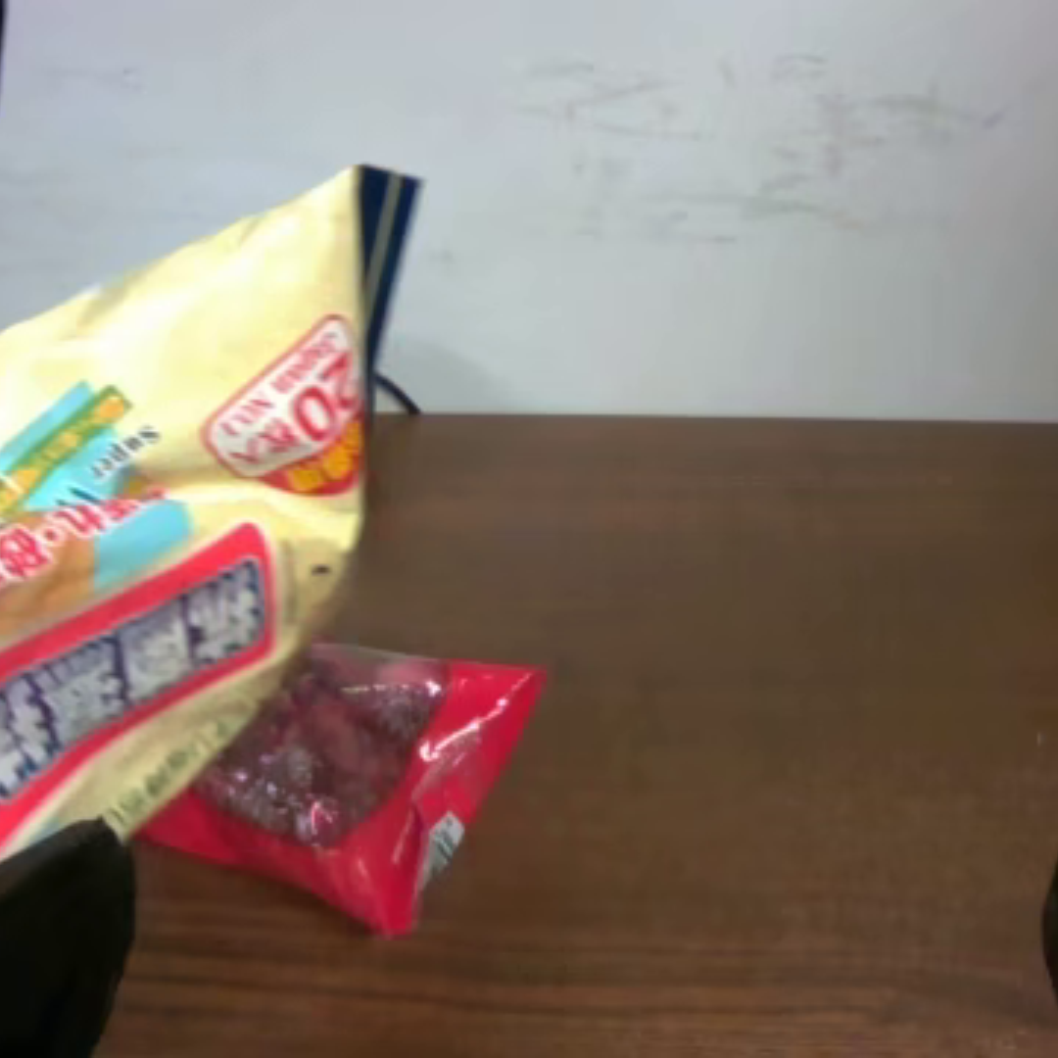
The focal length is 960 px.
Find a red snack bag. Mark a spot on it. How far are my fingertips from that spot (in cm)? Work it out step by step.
Where the fingertips would meet: pixel (583, 876), depth ≈ 9.5 cm
Red snack bag: pixel (330, 806), depth ≈ 28.1 cm
Ahead = object depth - fingertip depth = 28.1 - 9.5 = 18.6 cm
Right of the fingertips ≈ -7.5 cm
Down from the fingertips ≈ 4.8 cm
Distance = sqrt(ahead^2 + right^2 + down^2) = sqrt(18.6^2 + (-7.5)^2 + 4.8^2) = 20.6 cm
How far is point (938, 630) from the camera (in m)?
0.42
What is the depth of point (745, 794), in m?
0.33
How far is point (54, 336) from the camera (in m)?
0.17
